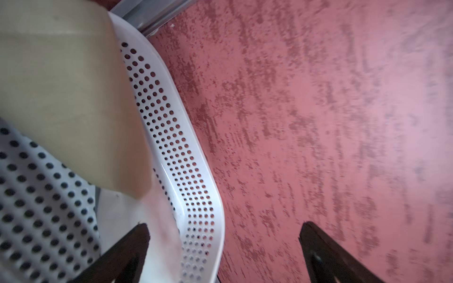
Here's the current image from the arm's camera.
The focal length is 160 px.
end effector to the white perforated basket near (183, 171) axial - 18.0 cm
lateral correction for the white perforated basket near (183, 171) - Left
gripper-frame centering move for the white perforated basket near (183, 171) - Left 7.9 cm and down 9.7 cm
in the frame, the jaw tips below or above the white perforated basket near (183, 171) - Below
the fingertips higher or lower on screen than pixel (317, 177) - Lower
